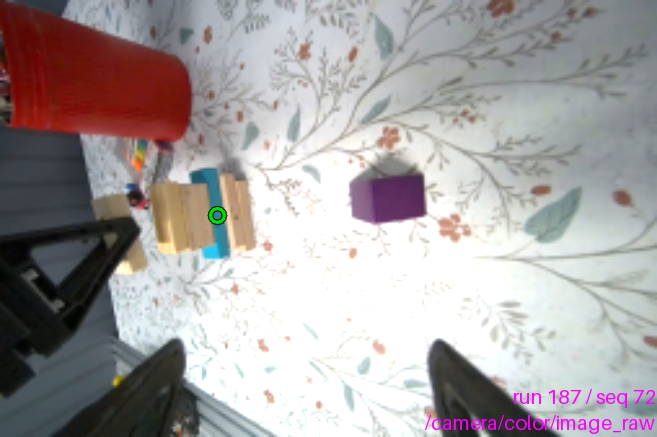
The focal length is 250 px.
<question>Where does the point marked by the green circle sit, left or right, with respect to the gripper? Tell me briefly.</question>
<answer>Left for the point marked by the green circle.</answer>
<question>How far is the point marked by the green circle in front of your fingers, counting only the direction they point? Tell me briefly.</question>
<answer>Roughly 16.8 cm.</answer>
